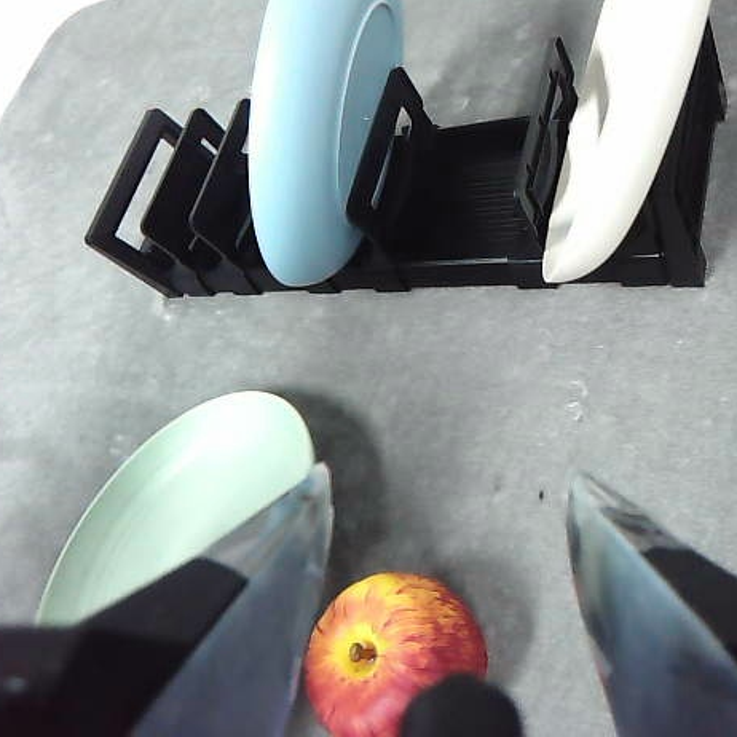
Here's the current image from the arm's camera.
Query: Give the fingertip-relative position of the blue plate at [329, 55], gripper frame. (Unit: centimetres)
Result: left 5.2 cm, up 7.9 cm, forward 22.8 cm
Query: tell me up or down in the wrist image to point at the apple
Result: down
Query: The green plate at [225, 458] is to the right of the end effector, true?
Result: nope
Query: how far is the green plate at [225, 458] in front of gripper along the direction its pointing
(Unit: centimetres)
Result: about 28.2 cm
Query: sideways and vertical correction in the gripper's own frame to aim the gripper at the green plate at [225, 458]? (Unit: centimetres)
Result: left 14.0 cm, down 15.4 cm
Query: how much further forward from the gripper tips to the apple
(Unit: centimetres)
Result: about 11.2 cm
